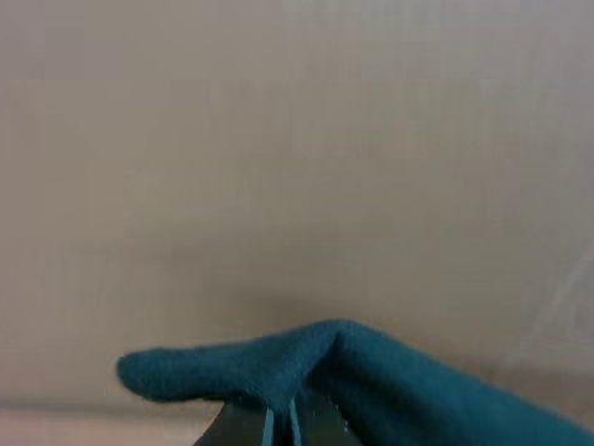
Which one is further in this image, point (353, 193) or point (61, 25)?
point (353, 193)

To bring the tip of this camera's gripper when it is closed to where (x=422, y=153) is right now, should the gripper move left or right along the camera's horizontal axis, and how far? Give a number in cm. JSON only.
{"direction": "right", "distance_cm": 9.3}

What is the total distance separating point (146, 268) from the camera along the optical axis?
1.194 ft

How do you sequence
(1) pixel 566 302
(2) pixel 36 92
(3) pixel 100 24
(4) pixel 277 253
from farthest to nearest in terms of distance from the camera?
1. (1) pixel 566 302
2. (4) pixel 277 253
3. (2) pixel 36 92
4. (3) pixel 100 24

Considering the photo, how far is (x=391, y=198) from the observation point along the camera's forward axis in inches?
12.27

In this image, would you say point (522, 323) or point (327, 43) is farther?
point (522, 323)

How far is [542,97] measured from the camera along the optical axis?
0.261 m

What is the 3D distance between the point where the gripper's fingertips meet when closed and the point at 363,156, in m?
0.217

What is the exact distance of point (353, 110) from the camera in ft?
0.882

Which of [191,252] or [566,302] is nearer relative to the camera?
[191,252]

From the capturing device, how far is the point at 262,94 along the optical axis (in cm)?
26.4

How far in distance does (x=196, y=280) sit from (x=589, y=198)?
1.082 feet

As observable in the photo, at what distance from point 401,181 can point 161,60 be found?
186 mm

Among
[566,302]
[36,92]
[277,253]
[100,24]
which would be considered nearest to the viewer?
[100,24]

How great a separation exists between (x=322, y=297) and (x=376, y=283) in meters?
0.053

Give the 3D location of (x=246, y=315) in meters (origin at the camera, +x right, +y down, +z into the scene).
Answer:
(-0.050, 0.092, 0.400)

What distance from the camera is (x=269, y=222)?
0.328m

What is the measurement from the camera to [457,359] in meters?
0.436

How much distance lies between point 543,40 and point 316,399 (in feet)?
0.862

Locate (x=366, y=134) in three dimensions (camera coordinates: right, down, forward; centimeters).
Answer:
(4.8, -6.1, 27.9)

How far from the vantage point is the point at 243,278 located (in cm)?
36.8

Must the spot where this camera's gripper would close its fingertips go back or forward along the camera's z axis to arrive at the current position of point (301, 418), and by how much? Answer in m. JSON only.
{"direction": "back", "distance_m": 0.034}

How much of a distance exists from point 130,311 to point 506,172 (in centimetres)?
36.1

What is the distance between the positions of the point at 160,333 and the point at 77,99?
0.254 meters

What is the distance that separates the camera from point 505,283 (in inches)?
14.40

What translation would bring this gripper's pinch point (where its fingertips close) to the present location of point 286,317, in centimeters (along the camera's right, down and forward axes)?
(-0.7, 6.0, 30.6)

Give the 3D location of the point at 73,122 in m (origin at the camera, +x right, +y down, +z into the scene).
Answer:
(-0.159, -0.072, 0.279)
